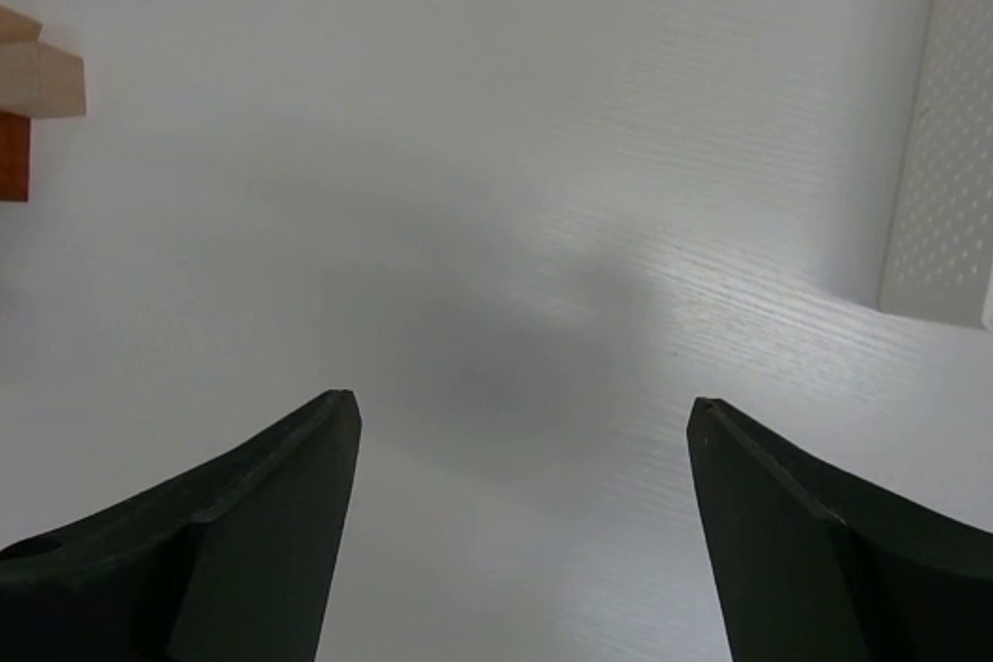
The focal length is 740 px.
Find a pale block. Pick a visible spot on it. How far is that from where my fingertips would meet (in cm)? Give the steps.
Where the fingertips would meet: pixel (517, 416), depth: about 14.9 cm
Pale block: pixel (34, 78), depth: about 35.5 cm
Ahead = object depth - fingertip depth = 35.5 - 14.9 = 20.6 cm
Right of the fingertips: about -23.8 cm
Down from the fingertips: about -13.3 cm
Distance = sqrt(ahead^2 + right^2 + down^2) = sqrt(20.6^2 + (-23.8)^2 + (-13.3)^2) = 34.2 cm
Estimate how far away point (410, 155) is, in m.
0.366
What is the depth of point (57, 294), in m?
0.389
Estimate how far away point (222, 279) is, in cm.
37.9
